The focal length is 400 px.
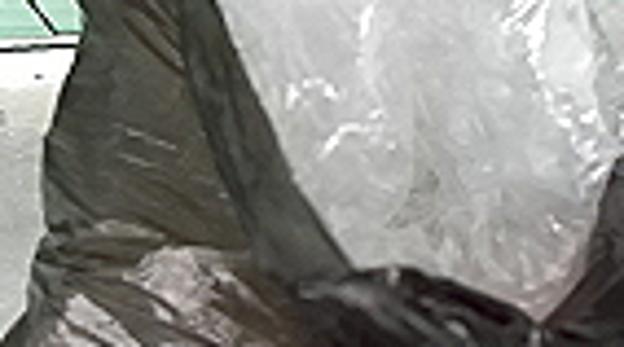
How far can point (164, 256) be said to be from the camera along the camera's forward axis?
148mm

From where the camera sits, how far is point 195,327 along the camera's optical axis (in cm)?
14.3

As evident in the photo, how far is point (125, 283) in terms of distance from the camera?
147 mm

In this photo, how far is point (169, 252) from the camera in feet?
0.488

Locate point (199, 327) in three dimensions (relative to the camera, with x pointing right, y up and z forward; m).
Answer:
(-0.039, -0.054, 0.144)

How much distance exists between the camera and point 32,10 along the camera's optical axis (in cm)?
82.2

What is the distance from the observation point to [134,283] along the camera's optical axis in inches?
5.78

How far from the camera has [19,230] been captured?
0.795 meters

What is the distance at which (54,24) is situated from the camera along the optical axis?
0.853 meters

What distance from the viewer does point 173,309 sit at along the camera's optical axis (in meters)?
0.145
